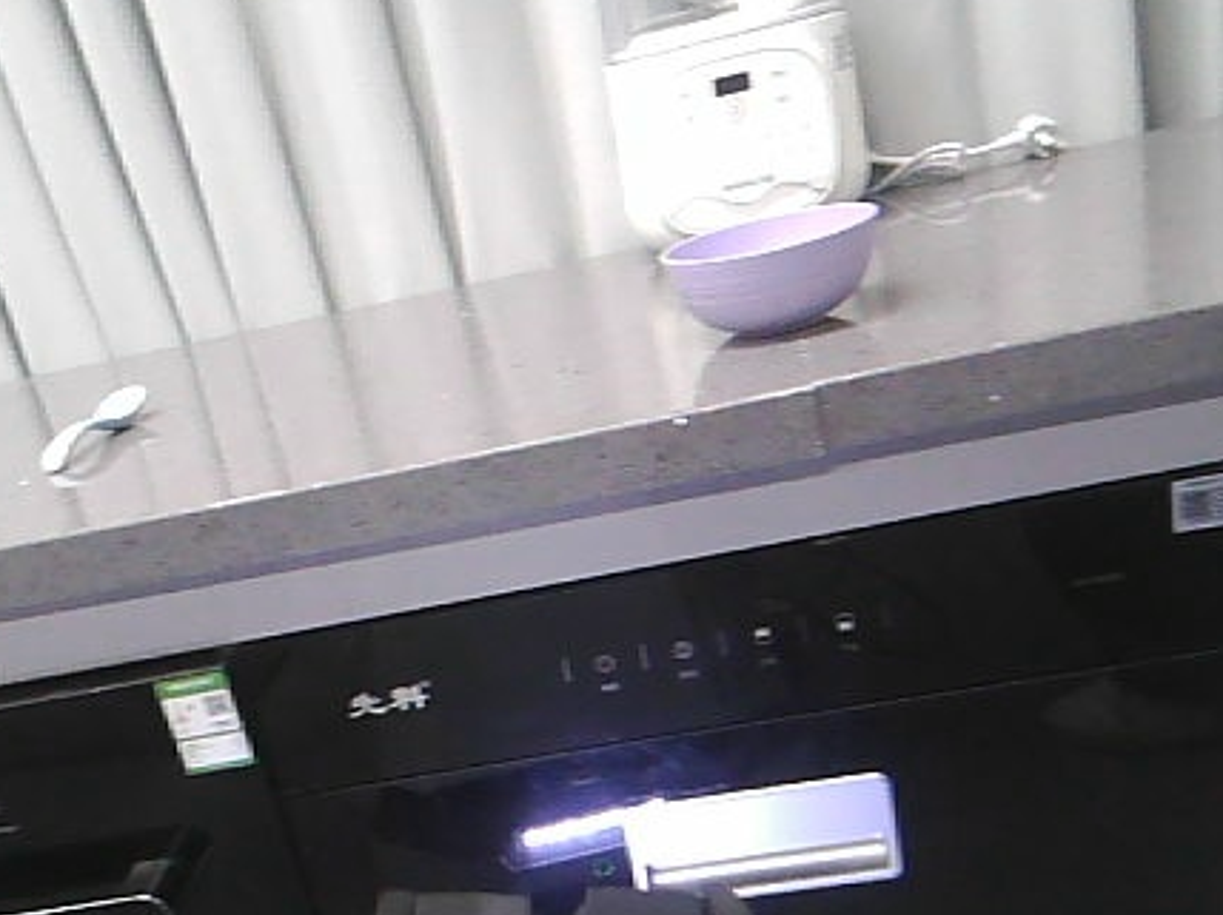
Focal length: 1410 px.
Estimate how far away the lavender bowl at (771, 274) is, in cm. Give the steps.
Physical size: about 11.3 cm
Edge pixels: (683, 297), (871, 250)
Apparent size = sqrt((871 - 683)^2 + (297 - 250)^2) = 194 px
Depth = focal length * physical size / apparent size = 1410 * 11.3 / 194 = 82.1 cm
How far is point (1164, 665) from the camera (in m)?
0.81
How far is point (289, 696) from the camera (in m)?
0.87
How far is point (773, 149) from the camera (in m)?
1.13
